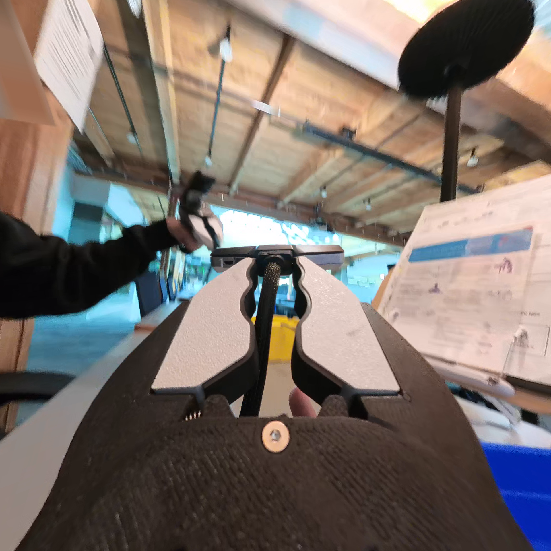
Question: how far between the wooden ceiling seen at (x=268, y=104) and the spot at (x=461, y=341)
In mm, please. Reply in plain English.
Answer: Somewhere around 3322 mm.

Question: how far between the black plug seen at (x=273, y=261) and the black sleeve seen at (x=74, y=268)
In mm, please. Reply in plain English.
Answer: Somewhere around 495 mm.

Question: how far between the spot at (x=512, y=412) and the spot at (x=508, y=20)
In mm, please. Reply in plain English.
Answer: Somewhere around 1179 mm.

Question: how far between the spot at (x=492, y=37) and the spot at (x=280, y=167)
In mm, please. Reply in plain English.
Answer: Somewhere around 4047 mm.

